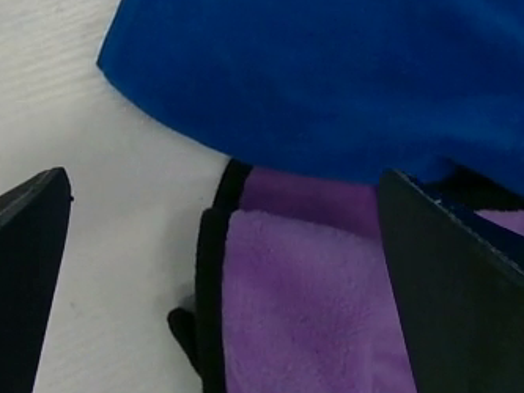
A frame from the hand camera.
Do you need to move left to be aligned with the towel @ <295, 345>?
no

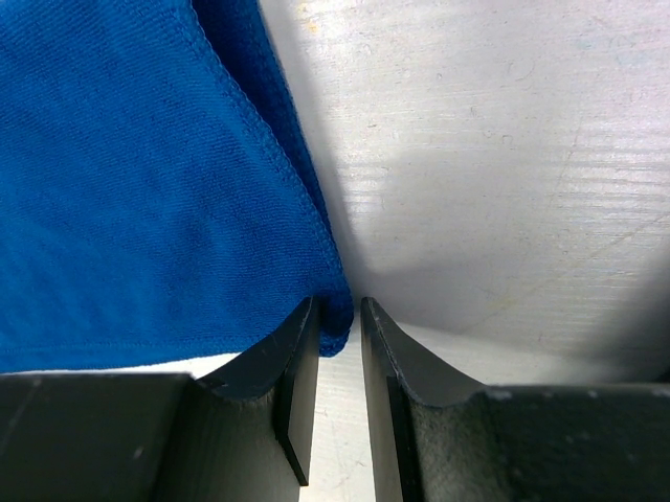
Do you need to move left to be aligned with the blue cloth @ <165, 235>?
yes

